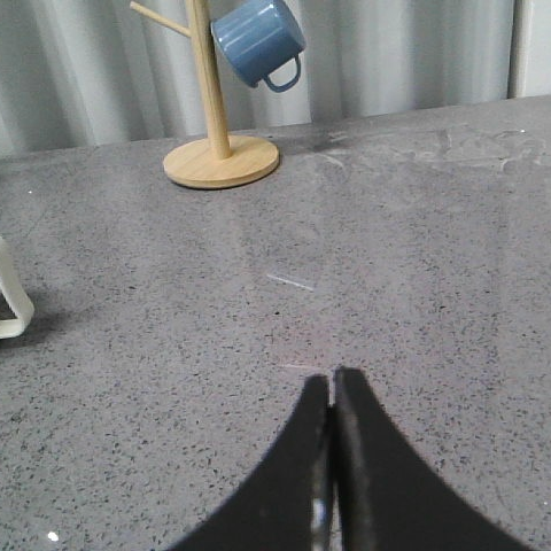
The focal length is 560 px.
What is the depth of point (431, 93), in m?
0.771
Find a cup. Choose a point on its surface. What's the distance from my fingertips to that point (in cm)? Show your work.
Where the fingertips would meet: at (343, 417), depth ≈ 11.7 cm
Cup: at (257, 37), depth ≈ 52.5 cm
Ahead = object depth - fingertip depth = 52.5 - 11.7 = 40.8 cm
Right of the fingertips ≈ -6.9 cm
Down from the fingertips ≈ -24.0 cm
Distance = sqrt(ahead^2 + right^2 + down^2) = sqrt(40.8^2 + (-6.9)^2 + (-24.0)^2) = 47.8 cm
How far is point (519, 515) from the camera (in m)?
0.254
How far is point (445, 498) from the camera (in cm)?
7.1
